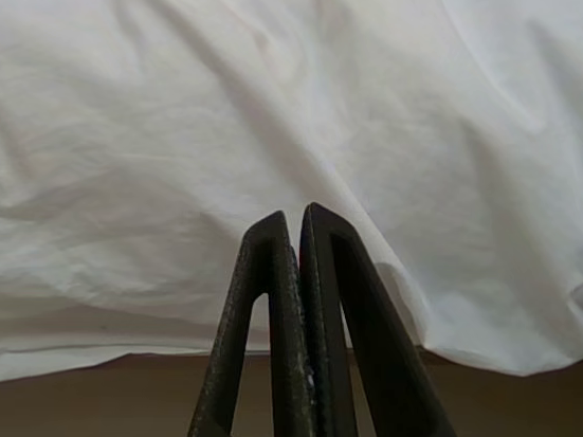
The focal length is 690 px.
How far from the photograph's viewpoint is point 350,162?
44.7 centimetres

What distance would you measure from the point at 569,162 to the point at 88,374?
1.690 feet

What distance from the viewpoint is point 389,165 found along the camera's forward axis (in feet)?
1.465

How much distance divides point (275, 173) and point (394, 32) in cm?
11.4

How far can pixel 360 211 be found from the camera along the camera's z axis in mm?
435

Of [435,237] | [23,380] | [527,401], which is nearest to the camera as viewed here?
[435,237]

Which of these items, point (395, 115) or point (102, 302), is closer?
point (395, 115)

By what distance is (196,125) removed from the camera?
43.4cm

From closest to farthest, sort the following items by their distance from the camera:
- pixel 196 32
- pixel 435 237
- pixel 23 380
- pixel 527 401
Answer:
pixel 196 32, pixel 435 237, pixel 23 380, pixel 527 401

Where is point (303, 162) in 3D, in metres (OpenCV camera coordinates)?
(0.006, -0.035, 0.439)

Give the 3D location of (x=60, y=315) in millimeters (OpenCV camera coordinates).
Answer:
(-187, 78, 539)

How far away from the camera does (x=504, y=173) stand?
440 millimetres

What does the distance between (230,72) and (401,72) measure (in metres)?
0.106

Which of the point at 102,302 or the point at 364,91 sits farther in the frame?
the point at 102,302

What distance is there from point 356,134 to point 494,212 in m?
0.102

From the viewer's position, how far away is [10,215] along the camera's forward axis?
0.460 meters

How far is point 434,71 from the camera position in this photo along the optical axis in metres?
0.438

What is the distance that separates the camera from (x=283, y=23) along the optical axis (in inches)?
18.13

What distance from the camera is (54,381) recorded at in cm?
71.9

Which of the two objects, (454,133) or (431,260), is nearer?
(454,133)

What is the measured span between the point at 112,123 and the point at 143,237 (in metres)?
0.080

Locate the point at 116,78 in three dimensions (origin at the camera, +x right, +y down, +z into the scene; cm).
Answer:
(-10.9, -8.7, 42.7)

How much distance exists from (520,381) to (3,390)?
564mm
